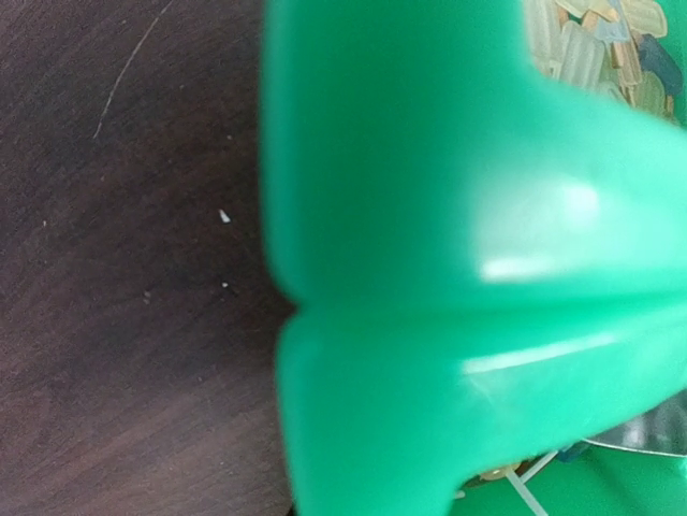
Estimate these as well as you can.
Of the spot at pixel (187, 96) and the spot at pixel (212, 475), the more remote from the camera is the spot at pixel (212, 475).
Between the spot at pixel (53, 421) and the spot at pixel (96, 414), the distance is 31 millimetres.
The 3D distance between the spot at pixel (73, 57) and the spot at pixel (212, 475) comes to 171 millimetres.
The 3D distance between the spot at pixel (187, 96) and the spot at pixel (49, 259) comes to 78 millimetres.
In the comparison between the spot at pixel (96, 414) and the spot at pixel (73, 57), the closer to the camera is the spot at pixel (73, 57).
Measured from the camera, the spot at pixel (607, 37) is 93 millimetres away.
